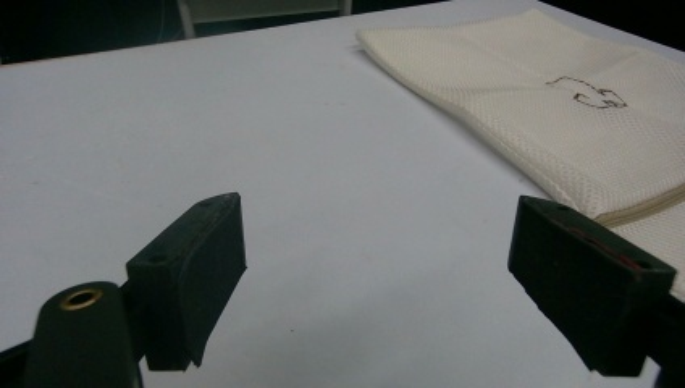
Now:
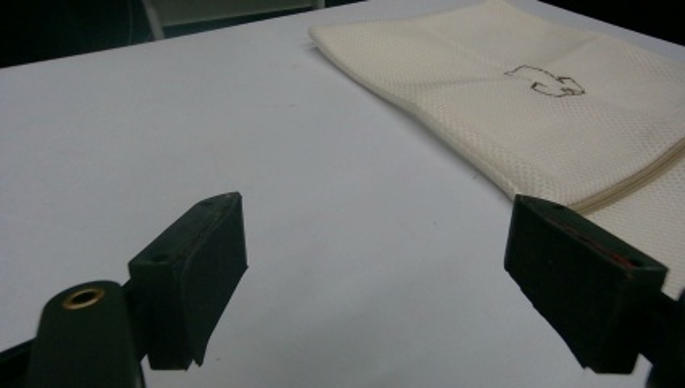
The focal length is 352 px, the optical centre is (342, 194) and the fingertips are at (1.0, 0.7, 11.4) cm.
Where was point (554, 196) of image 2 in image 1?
[603, 202]
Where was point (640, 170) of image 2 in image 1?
[684, 182]
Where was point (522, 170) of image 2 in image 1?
[570, 175]
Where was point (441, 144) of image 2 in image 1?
[488, 148]
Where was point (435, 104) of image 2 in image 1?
[483, 109]
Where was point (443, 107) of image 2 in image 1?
[490, 112]
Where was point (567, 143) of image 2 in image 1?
[612, 152]
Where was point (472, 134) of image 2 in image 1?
[520, 139]
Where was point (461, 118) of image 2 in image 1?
[508, 124]
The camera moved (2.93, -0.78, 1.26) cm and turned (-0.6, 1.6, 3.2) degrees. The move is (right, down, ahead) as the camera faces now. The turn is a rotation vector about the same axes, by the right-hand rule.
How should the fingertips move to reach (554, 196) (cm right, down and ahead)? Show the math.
Same point in image 1: (603, 202)
Lens distortion: small
Without the rotation = (603, 202) rotated by (0.6, -1.6, -3.2) degrees = (588, 184)
Parallax in x = 588 - 554 = 34 px
Pixels from centre = 588 - 342 = 246 px
Depth = (focal length · move right - pixels from centre · move ahead) / parallax = (352 · 2.93 - 246 · 1.26) / 34 = (1031.36 - 309.96) / 34 = 721.4 / 34 = 21.2 cm
Right of the camera = (x - centre x) · depth / focal length = (554 - 342) · 21.2 / 352 = 12.8 cm
Down from the camera = (y - centre y) · depth / focal length = (196 - 194) · 21.2 / 352 = 0.1 cm
Offset = (right, down, depth) - fingertips = (12.8, 0.1, 21.2) - (1.0, 0.7, 11.4) = (11.8, -0.6, 9.8) cm
If I closed now, would that point be between the fingertips? no
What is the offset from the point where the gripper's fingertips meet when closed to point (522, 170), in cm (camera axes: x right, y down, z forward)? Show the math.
Same point in image 1: (570, 175)
Lens distortion: small
Without the rotation = (570, 175) rotated by (0.6, -1.6, -3.2) degrees = (555, 159)
Parallax in x = 555 - 522 = 33 px
Pixels from centre = 555 - 342 = 213 px
Depth = (focal length · move right - pixels from centre · move ahead) / parallax = (352 · 2.93 - 213 · 1.26) / 33 = (1031.36 - 268.38) / 33 = 762.98 / 33 = 23.1 cm
Right of the camera = (x - centre x) · depth / focal length = (522 - 342) · 23.1 / 352 = 11.8 cm
Down from the camera = (y - centre y) · depth / focal length = (170 - 194) · 23.1 / 352 = -1.6 cm
Offset = (right, down, depth) - fingertips = (11.8, -1.6, 23.1) - (1.0, 0.7, 11.4) = (10.8, -2.3, 11.7) cm
If I closed now, would that point be between the fingertips? no
